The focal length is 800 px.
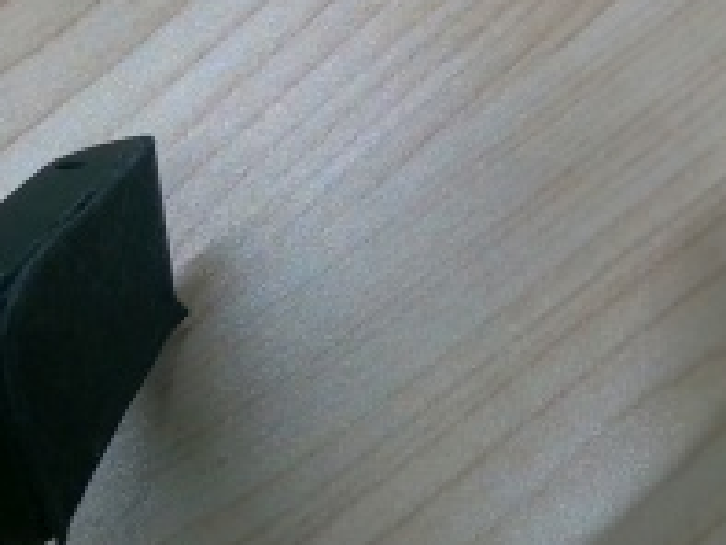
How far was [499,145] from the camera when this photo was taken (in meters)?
0.12

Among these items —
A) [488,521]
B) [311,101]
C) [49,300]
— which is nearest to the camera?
[49,300]

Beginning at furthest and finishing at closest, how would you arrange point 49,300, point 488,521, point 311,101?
point 311,101 > point 488,521 > point 49,300

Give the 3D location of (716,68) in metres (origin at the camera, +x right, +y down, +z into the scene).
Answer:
(0.058, -0.033, 0.124)

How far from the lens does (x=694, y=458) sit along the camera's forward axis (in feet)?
0.34

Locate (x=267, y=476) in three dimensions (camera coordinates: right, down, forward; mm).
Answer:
(-12, 26, 106)

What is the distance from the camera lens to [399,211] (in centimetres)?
11.8

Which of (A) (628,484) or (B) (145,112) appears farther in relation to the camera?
(B) (145,112)

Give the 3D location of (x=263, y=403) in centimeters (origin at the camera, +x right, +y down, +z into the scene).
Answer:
(-1.3, 1.7, 10.9)

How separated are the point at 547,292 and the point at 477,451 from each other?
2.4 centimetres

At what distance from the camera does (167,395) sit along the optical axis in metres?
0.11

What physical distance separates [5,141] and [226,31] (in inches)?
1.49

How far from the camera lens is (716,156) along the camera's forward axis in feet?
0.39

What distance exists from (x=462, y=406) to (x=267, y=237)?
0.04 m

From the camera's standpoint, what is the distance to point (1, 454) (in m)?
0.07

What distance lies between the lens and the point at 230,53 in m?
0.13

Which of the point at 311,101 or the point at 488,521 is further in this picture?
the point at 311,101

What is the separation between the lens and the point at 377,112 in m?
0.12

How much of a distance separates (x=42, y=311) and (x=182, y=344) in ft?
0.13

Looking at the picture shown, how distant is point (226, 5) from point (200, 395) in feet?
0.21

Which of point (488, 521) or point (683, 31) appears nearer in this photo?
point (488, 521)

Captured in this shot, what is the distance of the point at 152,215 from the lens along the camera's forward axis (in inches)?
3.76

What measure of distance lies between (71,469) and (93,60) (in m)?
0.07
